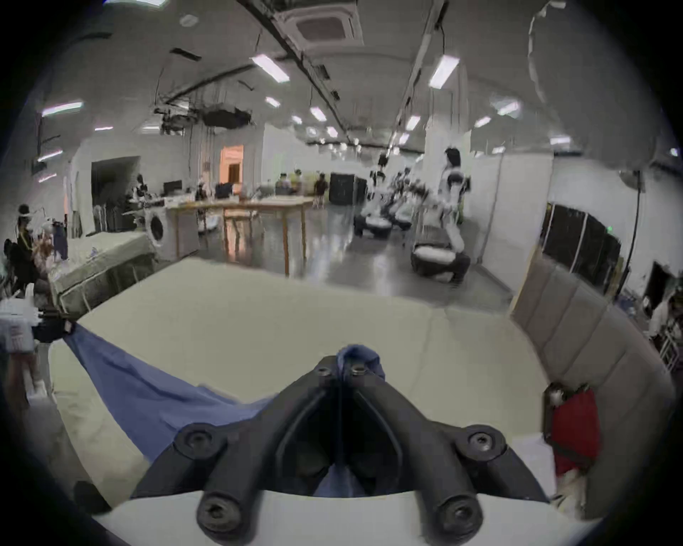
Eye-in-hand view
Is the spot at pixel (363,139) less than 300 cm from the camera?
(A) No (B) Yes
A

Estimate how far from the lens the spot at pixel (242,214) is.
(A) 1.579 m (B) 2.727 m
B

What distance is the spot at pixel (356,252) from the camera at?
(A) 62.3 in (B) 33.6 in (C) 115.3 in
C

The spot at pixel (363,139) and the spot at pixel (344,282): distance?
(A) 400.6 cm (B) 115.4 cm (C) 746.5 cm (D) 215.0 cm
C

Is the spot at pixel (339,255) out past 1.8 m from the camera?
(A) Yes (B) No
A

